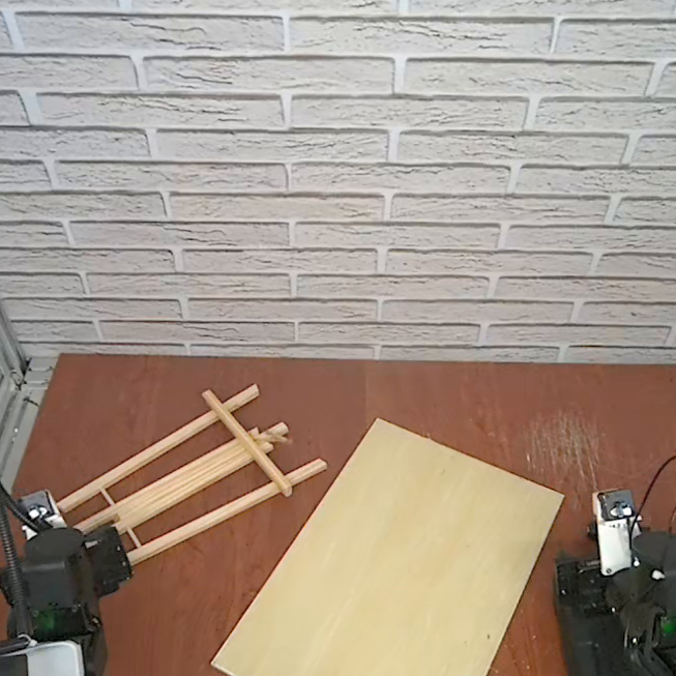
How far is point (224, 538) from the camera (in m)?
1.024
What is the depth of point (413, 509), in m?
1.048
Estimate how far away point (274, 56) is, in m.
0.886
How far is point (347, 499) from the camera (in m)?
1.055
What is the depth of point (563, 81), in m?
0.918
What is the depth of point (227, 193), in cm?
103.4
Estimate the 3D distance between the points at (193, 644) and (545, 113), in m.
0.796
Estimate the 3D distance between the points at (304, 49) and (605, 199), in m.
0.460
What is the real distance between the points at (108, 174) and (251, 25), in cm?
28.4
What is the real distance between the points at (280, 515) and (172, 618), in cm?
20.2
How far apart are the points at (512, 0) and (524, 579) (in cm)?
69.2
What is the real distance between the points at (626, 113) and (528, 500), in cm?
51.9
